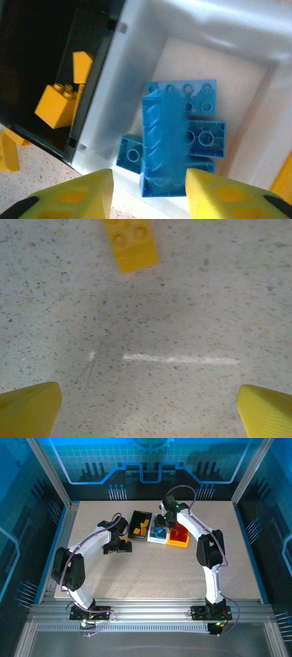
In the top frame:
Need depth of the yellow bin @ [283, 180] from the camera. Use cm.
around 9.2 cm
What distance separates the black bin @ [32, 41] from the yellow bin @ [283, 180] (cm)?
around 24.3 cm
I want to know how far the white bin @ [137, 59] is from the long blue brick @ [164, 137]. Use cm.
around 6.5 cm
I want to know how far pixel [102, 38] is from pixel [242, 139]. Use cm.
around 13.2 cm
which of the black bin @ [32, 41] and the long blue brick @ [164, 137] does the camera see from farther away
the black bin
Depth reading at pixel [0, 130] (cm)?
around 26.9 cm
